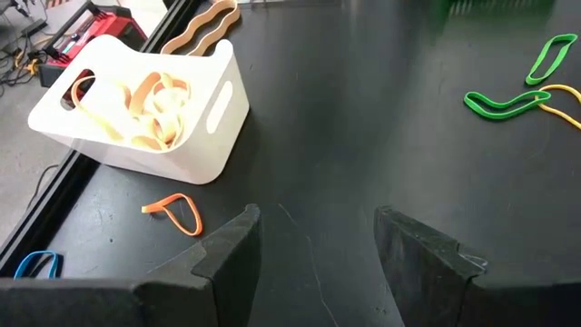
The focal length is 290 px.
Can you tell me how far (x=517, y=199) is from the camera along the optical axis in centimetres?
24.8

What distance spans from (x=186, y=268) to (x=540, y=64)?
0.394 meters

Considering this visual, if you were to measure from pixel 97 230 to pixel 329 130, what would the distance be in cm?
27.4

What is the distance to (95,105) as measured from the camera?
35.4 centimetres

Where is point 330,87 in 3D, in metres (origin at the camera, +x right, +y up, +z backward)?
(0.045, 0.093, -0.347)

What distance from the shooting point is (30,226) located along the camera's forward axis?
31.4cm

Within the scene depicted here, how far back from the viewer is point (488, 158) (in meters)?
0.270

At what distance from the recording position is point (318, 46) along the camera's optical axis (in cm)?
38.5

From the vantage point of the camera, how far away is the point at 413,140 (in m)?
0.293

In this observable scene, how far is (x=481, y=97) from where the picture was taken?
29.6 cm

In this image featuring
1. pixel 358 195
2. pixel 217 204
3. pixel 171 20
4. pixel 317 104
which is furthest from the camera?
pixel 171 20

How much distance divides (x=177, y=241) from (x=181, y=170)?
72 millimetres

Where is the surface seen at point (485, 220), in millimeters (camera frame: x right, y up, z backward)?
(162, -45, -245)

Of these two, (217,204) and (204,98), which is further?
(217,204)

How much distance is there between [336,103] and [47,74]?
153.8 centimetres

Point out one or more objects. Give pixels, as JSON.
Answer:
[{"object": "orange band", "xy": [174, 211]}]

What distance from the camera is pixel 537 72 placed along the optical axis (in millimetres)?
302

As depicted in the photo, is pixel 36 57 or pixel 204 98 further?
pixel 36 57
